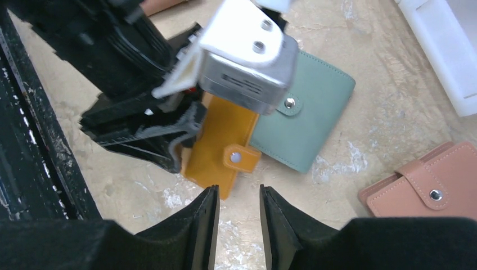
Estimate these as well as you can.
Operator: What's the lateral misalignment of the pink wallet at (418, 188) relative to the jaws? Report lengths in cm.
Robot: 16.0 right
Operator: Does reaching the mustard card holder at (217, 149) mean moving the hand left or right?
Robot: left
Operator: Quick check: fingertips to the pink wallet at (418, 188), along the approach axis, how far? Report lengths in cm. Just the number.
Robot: 4.3
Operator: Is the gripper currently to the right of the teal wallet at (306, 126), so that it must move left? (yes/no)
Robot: No.
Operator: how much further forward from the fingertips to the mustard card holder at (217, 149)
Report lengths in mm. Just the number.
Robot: 87
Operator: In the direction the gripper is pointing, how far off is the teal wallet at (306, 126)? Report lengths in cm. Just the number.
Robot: 9.5
